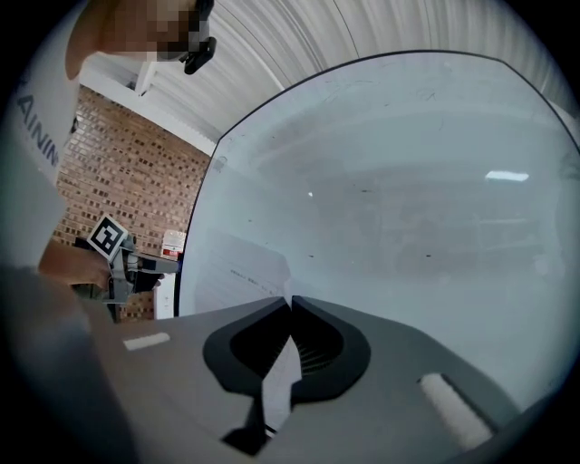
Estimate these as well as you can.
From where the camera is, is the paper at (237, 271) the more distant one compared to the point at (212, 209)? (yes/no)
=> No
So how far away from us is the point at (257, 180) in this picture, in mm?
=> Approx. 258 mm
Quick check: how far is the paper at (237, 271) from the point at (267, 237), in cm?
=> Approx. 8.9 cm
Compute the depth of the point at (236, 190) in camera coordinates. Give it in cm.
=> Approx. 29.9 cm
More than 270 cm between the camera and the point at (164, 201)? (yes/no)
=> No
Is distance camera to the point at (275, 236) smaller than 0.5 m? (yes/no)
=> Yes
